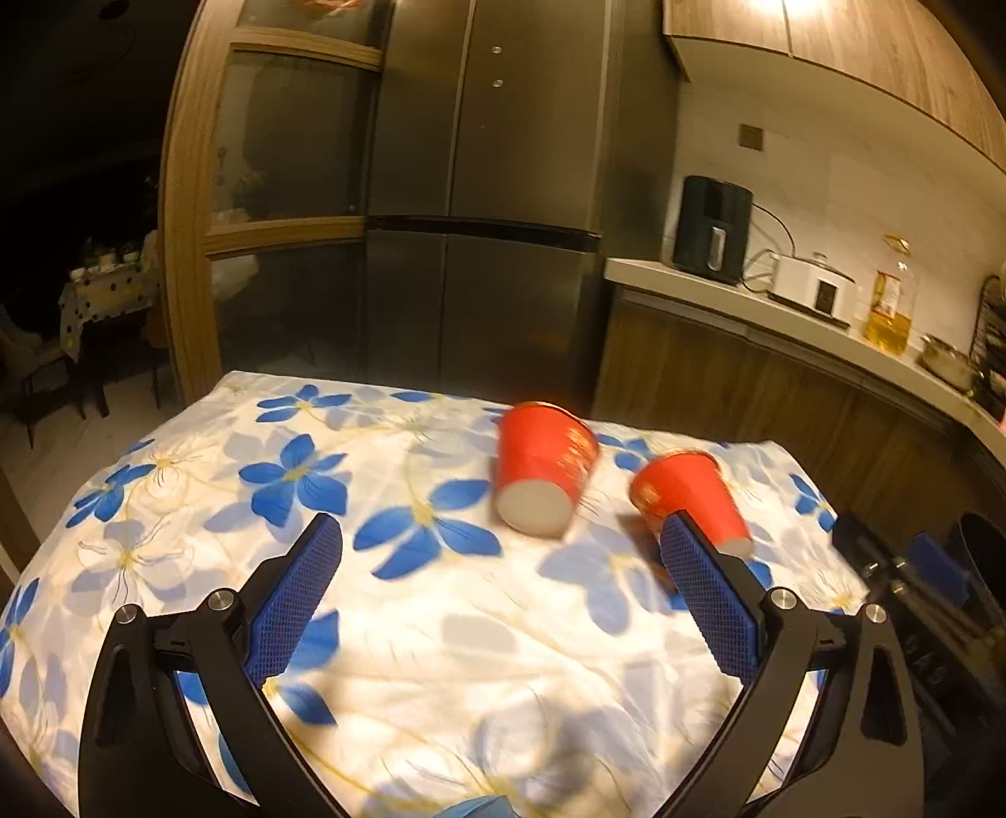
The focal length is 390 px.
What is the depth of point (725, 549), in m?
0.19
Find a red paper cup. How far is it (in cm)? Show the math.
Position in the image: (550, 450)
Endpoints: (498, 452), (584, 487)
Span in the image = sqrt((584 - 498)**2 + (487 - 452)**2) = 93 px
True span ~ 6.3 cm
Distance = focal length * true span / span in the image = 390 * 6.3 / 93 = 26.4 cm
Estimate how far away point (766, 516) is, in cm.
30.7
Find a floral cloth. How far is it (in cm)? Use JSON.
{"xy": [469, 657], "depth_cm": 16.7}
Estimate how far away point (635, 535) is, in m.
0.26
